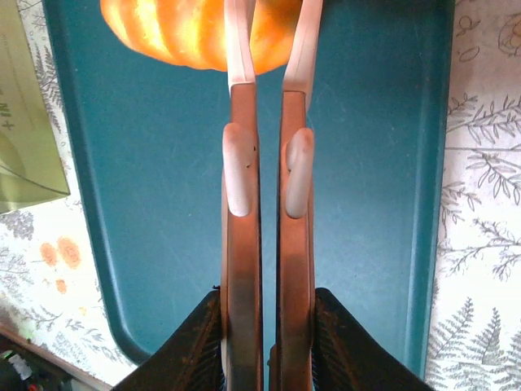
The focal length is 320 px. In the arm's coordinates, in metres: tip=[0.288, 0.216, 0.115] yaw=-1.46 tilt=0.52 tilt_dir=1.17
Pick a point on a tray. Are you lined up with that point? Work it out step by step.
Tray: at (147, 204)
Spot straight below the gripper: (268, 304)
Gap right in the image ≈ -0.154 m
Gap up in the image ≈ -0.005 m (as if seen from straight overhead; perspective puts the point's pixel above the landing spot)
Image right, in the arm's axes = (cos(yaw), sin(yaw)) = (cos(-1.46), sin(-1.46)) = (0.111, -0.994)
Image up, in the arm's axes = (-sin(yaw), cos(yaw)) = (0.994, 0.111)
Move = gap right * image right + gap up * image up = -0.154 * (0.111, -0.994) + (-0.005) * (0.994, 0.111) = (-0.022, 0.153) m
New position = tip + move = (0.288, 0.216) + (-0.022, 0.153) = (0.266, 0.369) m
Distance to move = sqrt((-0.022)^2 + 0.153^2) = 0.155 m
Lined up (within 0.02 m)? 0.155 >= 0.02, so no
